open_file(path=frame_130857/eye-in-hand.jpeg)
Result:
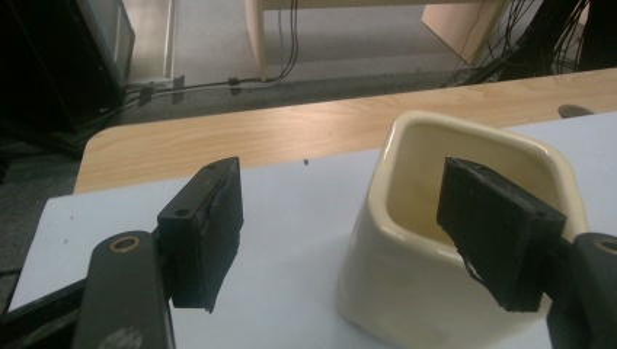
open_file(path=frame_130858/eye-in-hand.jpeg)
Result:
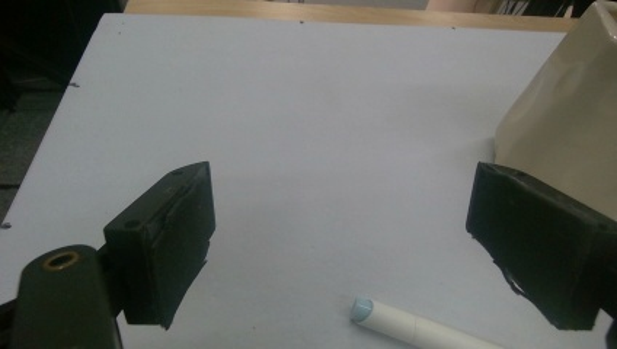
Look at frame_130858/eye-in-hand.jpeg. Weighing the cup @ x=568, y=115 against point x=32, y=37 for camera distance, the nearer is the cup @ x=568, y=115.
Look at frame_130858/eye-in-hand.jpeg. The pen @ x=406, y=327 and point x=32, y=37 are 1437mm apart.
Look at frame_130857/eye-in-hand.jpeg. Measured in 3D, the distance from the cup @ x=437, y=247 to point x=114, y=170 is 292mm.
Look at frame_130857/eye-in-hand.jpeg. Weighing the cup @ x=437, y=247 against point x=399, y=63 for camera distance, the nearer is the cup @ x=437, y=247.
